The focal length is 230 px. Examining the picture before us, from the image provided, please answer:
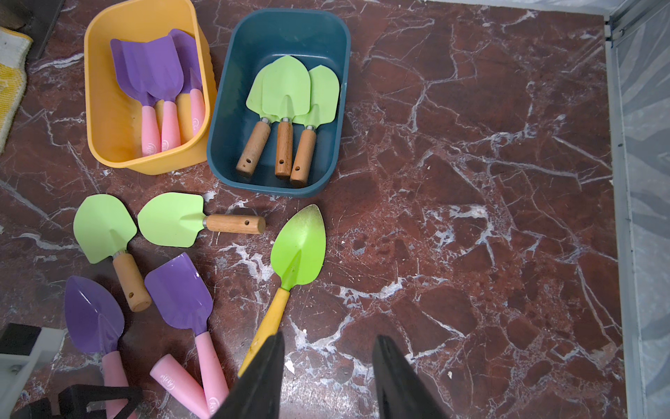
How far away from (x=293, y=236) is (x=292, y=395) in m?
0.183

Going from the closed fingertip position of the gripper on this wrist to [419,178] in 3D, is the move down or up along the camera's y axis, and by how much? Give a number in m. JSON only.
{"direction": "up", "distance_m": 0.095}

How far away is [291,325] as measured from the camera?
0.310 m

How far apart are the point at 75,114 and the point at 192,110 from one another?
0.226 m

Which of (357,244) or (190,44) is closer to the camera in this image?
(357,244)

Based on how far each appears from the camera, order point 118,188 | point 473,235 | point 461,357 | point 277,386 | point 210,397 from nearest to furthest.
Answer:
point 277,386 → point 210,397 → point 461,357 → point 473,235 → point 118,188

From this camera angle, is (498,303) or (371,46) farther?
(371,46)

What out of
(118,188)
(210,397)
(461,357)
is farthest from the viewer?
(118,188)

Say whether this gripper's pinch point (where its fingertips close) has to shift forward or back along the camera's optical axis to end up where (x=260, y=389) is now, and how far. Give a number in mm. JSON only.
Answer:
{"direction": "back", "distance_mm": 28}

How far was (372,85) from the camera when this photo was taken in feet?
1.225

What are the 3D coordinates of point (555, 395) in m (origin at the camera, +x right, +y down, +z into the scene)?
(0.273, 0.205, 0.281)

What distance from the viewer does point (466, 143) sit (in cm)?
34.6

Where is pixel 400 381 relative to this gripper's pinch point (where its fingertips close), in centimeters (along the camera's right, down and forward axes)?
(2.0, -0.5, -2.7)

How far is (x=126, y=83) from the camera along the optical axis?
368 millimetres

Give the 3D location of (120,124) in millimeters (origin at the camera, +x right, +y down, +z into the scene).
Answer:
(-313, -122, 356)

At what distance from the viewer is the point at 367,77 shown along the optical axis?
37.7cm

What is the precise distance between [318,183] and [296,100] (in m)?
0.163

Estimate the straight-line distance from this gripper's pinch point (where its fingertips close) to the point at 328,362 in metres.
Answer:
0.240

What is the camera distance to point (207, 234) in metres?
0.341

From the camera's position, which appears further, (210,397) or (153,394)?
(153,394)

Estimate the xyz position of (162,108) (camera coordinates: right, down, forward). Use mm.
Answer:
(-266, -155, 381)

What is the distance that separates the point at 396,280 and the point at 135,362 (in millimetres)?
361

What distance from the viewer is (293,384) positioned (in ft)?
0.971

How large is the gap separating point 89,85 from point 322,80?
1.064 ft

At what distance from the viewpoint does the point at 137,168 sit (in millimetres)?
315

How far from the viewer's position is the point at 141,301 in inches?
11.55

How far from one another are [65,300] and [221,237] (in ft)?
0.711
